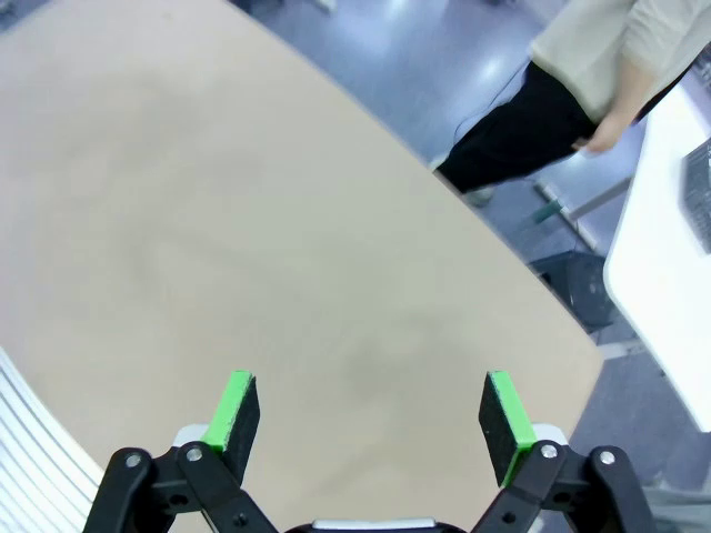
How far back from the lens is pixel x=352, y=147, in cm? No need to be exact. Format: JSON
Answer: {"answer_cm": 56}
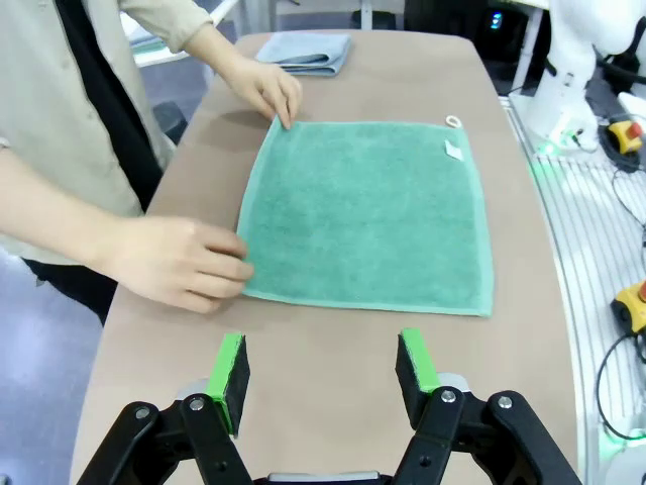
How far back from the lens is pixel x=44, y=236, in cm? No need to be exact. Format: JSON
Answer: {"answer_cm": 31}
